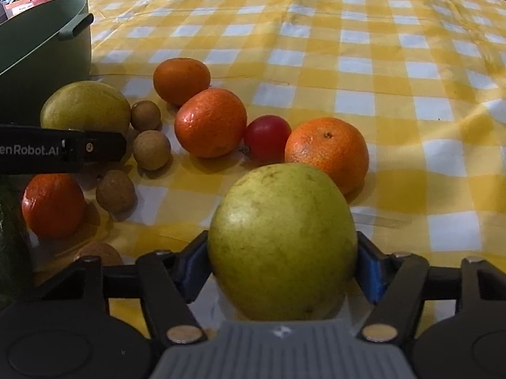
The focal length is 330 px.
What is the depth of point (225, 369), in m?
0.04
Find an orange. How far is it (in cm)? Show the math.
Pixel: (328, 143)
Edge pixels: (294, 129), (367, 170)
Span in pixels = sqrt((367 - 294)^2 + (170 - 129)^2) = 84 px
True span ≈ 4.6 cm
Depth = focal length * true span / span in pixels = 330 * 4.6 / 84 = 18.1 cm
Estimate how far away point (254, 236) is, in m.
0.10
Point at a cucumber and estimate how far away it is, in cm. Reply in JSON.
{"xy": [2, 201], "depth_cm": 15.7}
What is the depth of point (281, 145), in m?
0.20
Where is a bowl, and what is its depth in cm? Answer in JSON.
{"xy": [2, 81], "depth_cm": 16.6}
